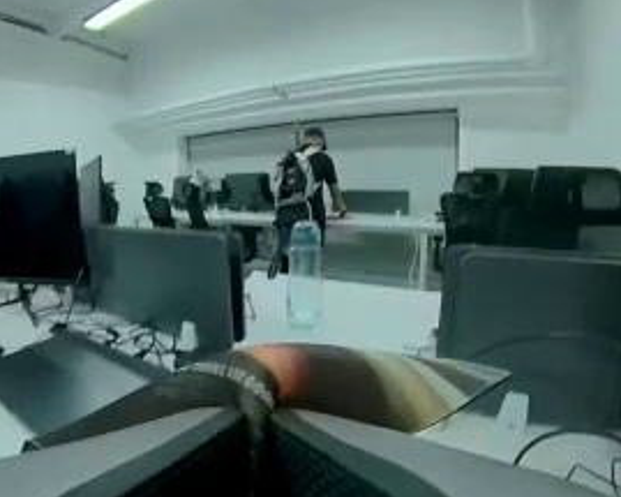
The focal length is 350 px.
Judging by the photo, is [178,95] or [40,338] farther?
[178,95]

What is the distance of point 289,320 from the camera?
85.0cm

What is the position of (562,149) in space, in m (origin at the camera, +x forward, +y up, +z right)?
(2.813, 0.872, 2.307)

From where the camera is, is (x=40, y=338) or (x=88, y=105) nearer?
(x=40, y=338)

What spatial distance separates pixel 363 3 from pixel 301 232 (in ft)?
11.26

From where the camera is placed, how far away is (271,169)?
4.38 m

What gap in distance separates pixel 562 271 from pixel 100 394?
70.1 cm

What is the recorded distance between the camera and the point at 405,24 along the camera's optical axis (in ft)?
9.96

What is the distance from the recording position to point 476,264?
45.5cm

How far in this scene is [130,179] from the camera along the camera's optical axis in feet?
15.54

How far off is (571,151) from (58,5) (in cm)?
567.8

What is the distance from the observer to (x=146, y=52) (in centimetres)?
439.6

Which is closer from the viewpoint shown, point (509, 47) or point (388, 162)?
point (509, 47)

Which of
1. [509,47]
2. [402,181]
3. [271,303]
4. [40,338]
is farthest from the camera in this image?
[402,181]

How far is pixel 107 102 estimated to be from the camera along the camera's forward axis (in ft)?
13.97

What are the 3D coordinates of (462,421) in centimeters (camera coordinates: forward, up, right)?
(49.0, -26.1, 23.7)

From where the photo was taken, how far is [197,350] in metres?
0.67

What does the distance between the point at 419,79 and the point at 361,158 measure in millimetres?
1149

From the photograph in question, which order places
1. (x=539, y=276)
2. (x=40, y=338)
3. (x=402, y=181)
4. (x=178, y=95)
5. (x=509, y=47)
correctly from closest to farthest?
(x=539, y=276), (x=40, y=338), (x=509, y=47), (x=402, y=181), (x=178, y=95)

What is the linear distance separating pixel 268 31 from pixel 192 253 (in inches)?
152.59

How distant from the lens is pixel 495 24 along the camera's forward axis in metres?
2.72

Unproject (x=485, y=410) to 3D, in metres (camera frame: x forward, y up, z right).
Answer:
(0.487, -0.244, 0.272)

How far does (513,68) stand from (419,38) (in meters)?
1.00
